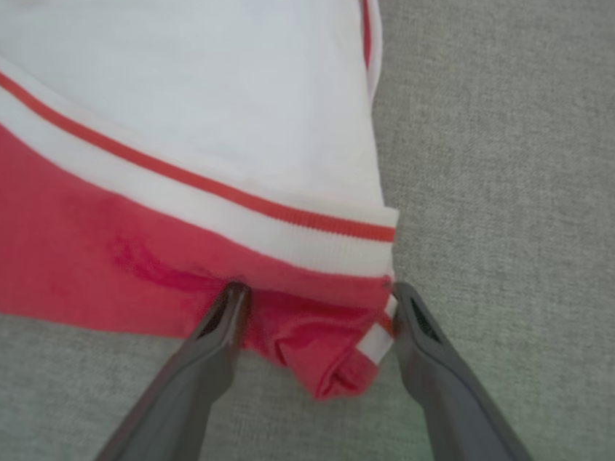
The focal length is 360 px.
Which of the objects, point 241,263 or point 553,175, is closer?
point 241,263

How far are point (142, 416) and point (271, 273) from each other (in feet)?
0.14

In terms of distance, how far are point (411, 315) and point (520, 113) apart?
0.09 metres

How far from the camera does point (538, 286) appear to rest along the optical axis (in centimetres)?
10.4

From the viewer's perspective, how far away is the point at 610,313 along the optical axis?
0.334ft

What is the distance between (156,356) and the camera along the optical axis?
0.319 feet

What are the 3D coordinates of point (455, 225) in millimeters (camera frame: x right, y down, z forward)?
(46, -1, 109)

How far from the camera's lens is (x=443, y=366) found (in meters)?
0.07

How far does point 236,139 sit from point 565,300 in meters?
0.11

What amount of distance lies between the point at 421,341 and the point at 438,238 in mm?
38

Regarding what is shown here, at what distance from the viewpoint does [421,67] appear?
129 mm

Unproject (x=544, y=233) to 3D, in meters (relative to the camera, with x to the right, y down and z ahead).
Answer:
(0.075, 0.001, 0.109)

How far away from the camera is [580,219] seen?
0.11m

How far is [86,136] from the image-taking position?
0.353ft

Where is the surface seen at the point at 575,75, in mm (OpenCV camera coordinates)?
(102, -59, 131)

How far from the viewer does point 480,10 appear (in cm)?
14.1

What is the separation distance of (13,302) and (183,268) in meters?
0.05

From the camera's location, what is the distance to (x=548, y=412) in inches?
3.69

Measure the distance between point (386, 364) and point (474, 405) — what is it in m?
0.03

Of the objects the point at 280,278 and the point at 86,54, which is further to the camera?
the point at 86,54
